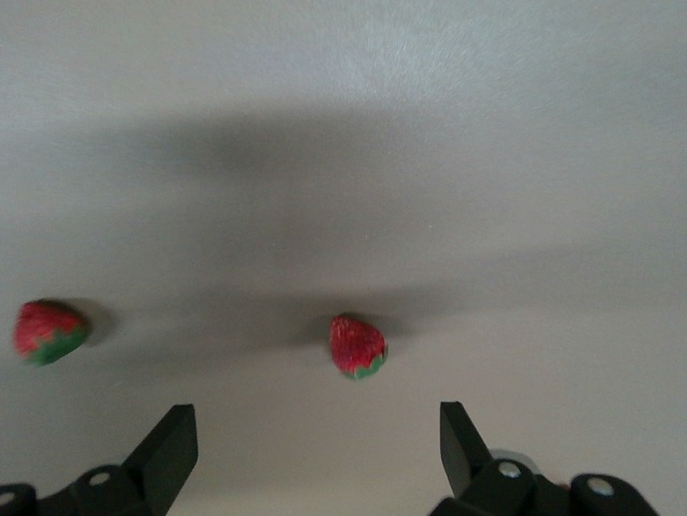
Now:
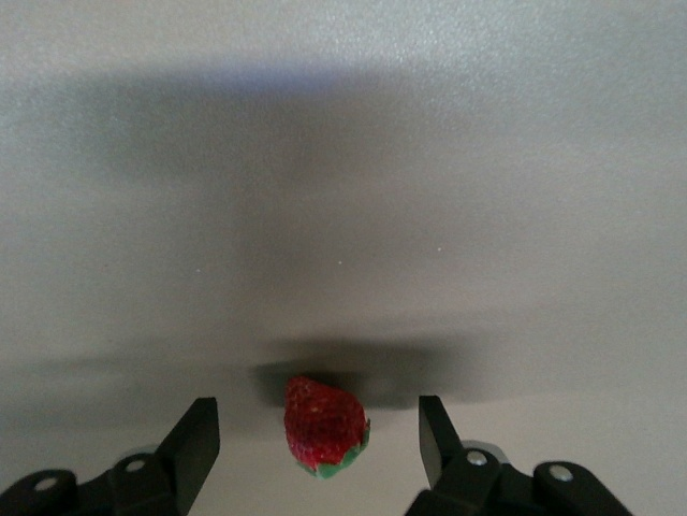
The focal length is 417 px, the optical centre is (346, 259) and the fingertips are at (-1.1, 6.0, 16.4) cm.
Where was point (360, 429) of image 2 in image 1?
[381, 347]
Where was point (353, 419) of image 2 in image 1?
[377, 342]
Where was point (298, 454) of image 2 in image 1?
[341, 362]
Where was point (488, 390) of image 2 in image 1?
[470, 319]
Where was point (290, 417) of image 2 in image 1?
[334, 341]
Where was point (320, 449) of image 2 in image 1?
[356, 357]
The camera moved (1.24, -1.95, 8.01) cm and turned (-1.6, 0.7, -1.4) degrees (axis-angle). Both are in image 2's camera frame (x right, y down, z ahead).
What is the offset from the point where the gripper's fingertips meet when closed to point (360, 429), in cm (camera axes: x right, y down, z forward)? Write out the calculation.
Same point in image 1: (381, 347)
Lens distortion: small
Without the rotation = (381, 347) rotated by (1.6, -0.7, 1.4) degrees = (374, 336)
Disparity in y = 336 − 429 = -93 px
Pixels from centre = 336 − 259 = 77 px
Depth = (focal length × move down − pixels from centre × move ahead) ÷ disparity = (417 × (-1.95) − 77 × 8.01) ÷ (-93) = (-813.15 − 616.77) ÷ (-93) = -1429.92 ÷ (-93) = 15.4 cm
Right of the camera = (x − centre x) × depth ÷ focal length = (360 − 346) × 15.4 ÷ 417 = 0.5 cm
Down from the camera = (y − centre y) × depth ÷ focal length = (429 − 259) × 15.4 ÷ 417 = 6.3 cm
Offset = (right, down, depth) − fingertips = (0.5, 6.3, 15.4) − (-1.1, 6.0, 16.4) = (1.6, 0.3, -1.0) cm
Between the fingers? yes
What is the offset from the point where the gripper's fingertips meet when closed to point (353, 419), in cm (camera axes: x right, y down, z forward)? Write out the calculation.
Same point in image 1: (377, 342)
Lens distortion: small
Without the rotation = (377, 342) rotated by (1.6, -0.7, 1.4) degrees = (370, 331)
Disparity in y = 331 − 419 = -88 px
Pixels from centre = 331 − 259 = 72 px
Depth = (focal length × move down − pixels from centre × move ahead) ÷ disparity = (417 × (-1.95) − 72 × 8.01) ÷ (-88) = (-813.15 − 576.72) ÷ (-88) = -1389.87 ÷ (-88) = 15.8 cm
Right of the camera = (x − centre x) × depth ÷ focal length = (353 − 346) × 15.8 ÷ 417 = 0.3 cm
Down from the camera = (y − centre y) × depth ÷ focal length = (419 − 259) × 15.8 ÷ 417 = 6.1 cm
Offset = (right, down, depth) − fingertips = (0.3, 6.1, 15.8) − (-1.1, 6.0, 16.4) = (1.4, 0.1, -0.6) cm
Between the fingers? yes
